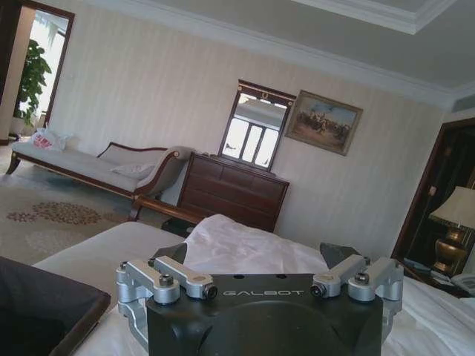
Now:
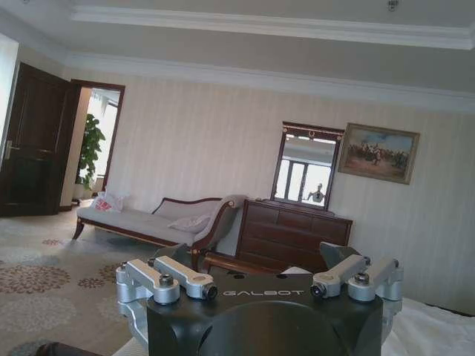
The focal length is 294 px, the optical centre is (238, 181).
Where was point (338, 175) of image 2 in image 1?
[284, 139]
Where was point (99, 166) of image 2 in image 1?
[43, 101]
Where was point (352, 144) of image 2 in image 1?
[301, 111]
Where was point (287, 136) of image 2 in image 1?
[241, 94]
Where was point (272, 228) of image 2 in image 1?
[214, 182]
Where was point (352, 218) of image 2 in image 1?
[290, 180]
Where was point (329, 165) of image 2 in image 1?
[277, 128]
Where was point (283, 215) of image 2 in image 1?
[227, 171]
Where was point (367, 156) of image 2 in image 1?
[314, 125]
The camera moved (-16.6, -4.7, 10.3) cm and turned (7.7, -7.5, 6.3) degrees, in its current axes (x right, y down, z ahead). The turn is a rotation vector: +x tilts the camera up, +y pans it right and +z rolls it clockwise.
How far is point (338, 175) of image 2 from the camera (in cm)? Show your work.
Match in image 1: (284, 139)
Lens distortion: small
Corrected for the turn = (284, 139) rotated by (-7.7, 7.5, -6.3) degrees = (321, 171)
Disparity in x = 321 - 338 = -17 px
Pixels from centre = 321 - 238 = 83 px
Depth = (focal length · move right - pixels from centre · move ahead) / disparity = (294 · (-16.6) - 83 · 10.3) / (-17) = (-4880.4 - 854.9) / (-17) = -5735.3 / (-17) = 337.4 cm
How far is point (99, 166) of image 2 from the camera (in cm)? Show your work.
Match in image 1: (43, 101)
Lens distortion: small
Corrected for the turn = (43, 101) rotated by (-7.7, 7.5, -6.3) degrees = (93, 164)
Disparity in x = 93 - 99 = -6 px, too small to triangulate
Depth ≈ 515.1 cm
